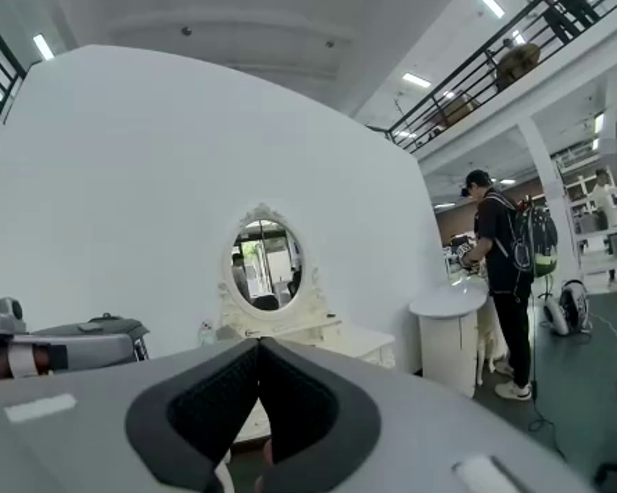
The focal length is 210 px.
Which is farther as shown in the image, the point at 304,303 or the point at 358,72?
the point at 358,72

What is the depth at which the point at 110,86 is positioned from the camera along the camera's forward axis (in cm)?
89.3

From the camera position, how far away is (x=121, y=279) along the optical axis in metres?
0.873

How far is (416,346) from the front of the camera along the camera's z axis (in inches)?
66.82

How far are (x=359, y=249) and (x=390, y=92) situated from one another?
4919mm

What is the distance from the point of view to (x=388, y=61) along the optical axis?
11.742ft

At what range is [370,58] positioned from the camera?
3.644 meters

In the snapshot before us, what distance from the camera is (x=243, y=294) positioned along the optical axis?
1.200 meters

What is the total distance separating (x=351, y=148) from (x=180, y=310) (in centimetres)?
177.0

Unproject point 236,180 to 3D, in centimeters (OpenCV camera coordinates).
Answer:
(-45.0, -42.5, 124.3)

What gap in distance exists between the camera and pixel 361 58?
3.685 m

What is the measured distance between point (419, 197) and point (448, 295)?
967 millimetres

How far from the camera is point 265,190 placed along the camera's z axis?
1320 millimetres

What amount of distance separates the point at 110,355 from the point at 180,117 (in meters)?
1.592

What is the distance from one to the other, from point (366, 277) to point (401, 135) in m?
4.220

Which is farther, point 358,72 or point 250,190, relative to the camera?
point 358,72

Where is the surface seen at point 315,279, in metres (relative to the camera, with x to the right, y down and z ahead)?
(0.047, 0.209, 1.356)

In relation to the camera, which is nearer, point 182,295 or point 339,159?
point 182,295

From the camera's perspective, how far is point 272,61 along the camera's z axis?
3626 millimetres

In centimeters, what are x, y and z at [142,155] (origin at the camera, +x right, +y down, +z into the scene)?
(-102.4, -58.5, 98.8)

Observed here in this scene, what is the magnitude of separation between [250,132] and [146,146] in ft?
2.389
